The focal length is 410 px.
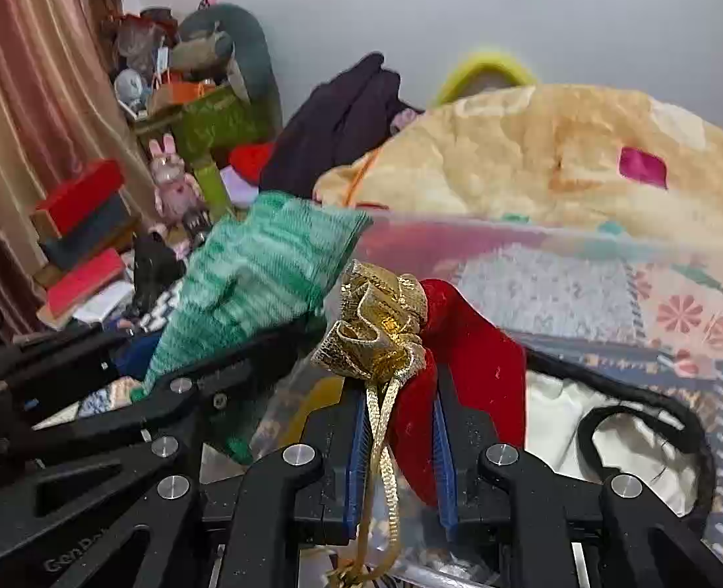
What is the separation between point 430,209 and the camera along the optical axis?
583 mm

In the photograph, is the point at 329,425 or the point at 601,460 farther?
the point at 601,460

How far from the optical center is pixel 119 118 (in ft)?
4.575

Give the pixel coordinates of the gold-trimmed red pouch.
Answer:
(458,356)

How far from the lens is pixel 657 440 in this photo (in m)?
0.129

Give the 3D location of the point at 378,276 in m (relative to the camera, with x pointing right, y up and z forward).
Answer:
(0.005, 0.005, 0.116)

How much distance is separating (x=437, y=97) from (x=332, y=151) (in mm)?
849

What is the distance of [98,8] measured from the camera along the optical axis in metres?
1.265

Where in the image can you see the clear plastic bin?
(603,244)

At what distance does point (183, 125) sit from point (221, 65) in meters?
0.332

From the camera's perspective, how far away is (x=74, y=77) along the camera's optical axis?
3.934 ft

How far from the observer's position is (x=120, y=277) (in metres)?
0.794

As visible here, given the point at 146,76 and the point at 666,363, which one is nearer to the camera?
the point at 666,363

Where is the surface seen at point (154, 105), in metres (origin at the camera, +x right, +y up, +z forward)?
(-0.811, 0.706, 1.301)

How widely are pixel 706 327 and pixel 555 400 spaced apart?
0.565 feet

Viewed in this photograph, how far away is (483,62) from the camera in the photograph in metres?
1.204

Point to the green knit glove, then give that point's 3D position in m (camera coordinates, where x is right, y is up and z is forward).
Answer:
[254,284], at (-0.038, 0.003, 0.142)

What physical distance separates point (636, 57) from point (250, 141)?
1.518 m

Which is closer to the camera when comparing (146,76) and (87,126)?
(87,126)

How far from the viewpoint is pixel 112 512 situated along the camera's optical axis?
6.5cm
